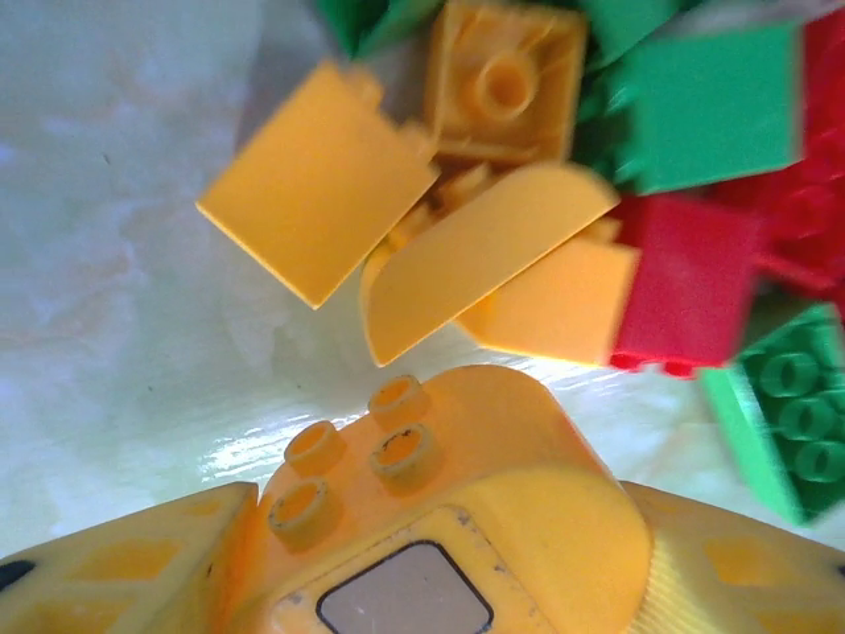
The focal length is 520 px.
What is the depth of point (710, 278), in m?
0.123
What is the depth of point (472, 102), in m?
0.117
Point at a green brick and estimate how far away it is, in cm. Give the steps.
Location: (693, 111)
Opposite edges: (680, 38), (698, 186)
Size in the image = sqrt((698 - 680)**2 + (186 - 38)**2) = 149 px
Physical size ~ 3.2 cm
Distance = focal length * physical size / size in the image = 520 * 3.2 / 149 = 11.2 cm
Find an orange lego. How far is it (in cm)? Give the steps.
Location: (324, 181)
Opposite edges: (254, 256), (383, 117)
Size in the image = sqrt((383 - 254)**2 + (256 - 117)**2) = 190 px
Physical size ~ 3.8 cm
Distance = focal length * physical size / size in the image = 520 * 3.8 / 190 = 10.4 cm
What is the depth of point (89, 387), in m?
0.133
